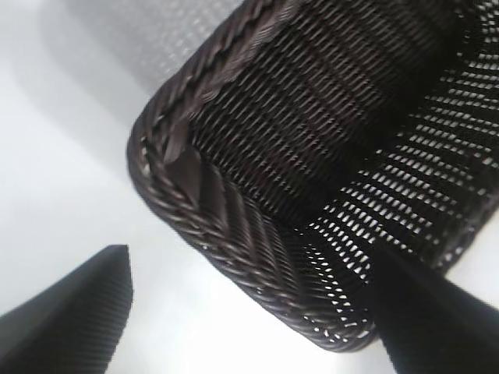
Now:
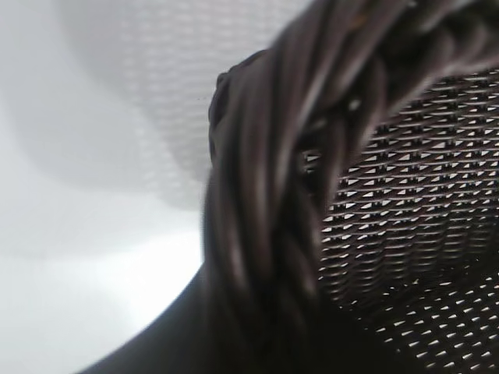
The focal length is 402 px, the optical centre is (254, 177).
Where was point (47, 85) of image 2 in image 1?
[127, 63]
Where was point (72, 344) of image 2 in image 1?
[160, 266]
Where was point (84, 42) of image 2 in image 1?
[149, 29]
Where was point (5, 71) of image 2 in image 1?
[99, 55]
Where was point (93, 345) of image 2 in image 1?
[176, 268]
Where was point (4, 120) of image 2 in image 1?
[100, 91]
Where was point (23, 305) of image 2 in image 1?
[123, 233]
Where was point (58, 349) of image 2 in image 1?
[150, 270]
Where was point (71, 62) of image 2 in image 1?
[141, 44]
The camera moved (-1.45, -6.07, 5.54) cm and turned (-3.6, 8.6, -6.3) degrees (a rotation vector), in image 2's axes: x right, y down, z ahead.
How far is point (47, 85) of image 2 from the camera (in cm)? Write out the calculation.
Same point in image 1: (127, 63)
Lens distortion: small
Without the rotation = (127, 63) rotated by (3.6, -8.6, 6.3) degrees = (69, 9)
Shift in y = 9 - 85 = -76 px
Pixels from centre = 9 - 177 = -168 px
Depth = (focal length * move down - pixels from centre * move ahead) / shift = (402 * (-6.07) - (-168) * 5.54) / (-76) = (-2440.14 - (-930.72)) / (-76) = -1509.42 / (-76) = 19.9 cm
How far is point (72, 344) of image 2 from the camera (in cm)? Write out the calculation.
Same point in image 1: (160, 266)
Lens distortion: small
Without the rotation = (160, 266) rotated by (3.6, -8.6, 6.3) degrees = (87, 229)
Shift in y = 229 - 344 = -115 px
Pixels from centre = 229 - 177 = 52 px
Depth = (focal length * move down - pixels from centre * move ahead) / shift = (402 * (-6.07) - 52 * 5.54) / (-115) = (-2440.14 - 288.08) / (-115) = -2728.22 / (-115) = 23.7 cm
